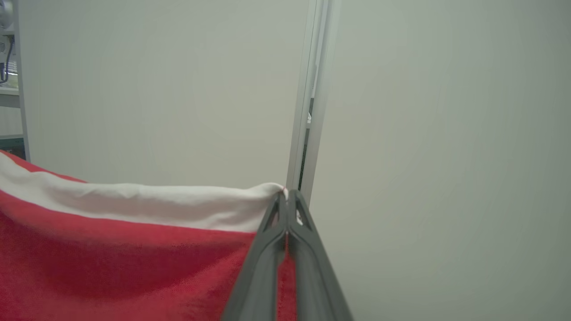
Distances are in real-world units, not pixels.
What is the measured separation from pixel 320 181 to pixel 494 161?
41.6cm

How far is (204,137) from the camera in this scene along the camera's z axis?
652mm

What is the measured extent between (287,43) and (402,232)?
0.577 m

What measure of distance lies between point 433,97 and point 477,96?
95 millimetres

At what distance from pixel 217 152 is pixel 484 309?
33.68 inches

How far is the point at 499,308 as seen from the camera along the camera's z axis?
0.548m

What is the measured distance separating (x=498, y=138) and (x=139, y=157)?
0.993m

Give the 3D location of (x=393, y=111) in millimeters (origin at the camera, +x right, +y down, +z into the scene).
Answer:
(268, -164, 536)

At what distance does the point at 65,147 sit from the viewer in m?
0.762

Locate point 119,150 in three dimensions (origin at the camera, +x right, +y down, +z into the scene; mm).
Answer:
(-547, -91, 719)

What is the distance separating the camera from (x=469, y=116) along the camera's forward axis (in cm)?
49.8

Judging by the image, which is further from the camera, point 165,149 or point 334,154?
point 165,149

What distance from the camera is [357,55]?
53.1 cm

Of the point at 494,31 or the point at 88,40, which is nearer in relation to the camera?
the point at 494,31

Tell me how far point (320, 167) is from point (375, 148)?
0.149 meters

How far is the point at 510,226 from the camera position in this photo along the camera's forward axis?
514mm

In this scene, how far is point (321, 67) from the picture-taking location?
1.805 ft

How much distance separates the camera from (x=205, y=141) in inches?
25.74

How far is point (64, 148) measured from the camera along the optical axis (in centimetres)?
76.4

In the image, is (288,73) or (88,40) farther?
(88,40)

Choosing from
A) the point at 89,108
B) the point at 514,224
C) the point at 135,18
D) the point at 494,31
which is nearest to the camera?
the point at 494,31

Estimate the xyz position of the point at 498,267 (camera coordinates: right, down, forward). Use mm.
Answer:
(546, 229, 534)

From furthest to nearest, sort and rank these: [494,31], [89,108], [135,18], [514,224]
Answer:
[89,108], [135,18], [514,224], [494,31]
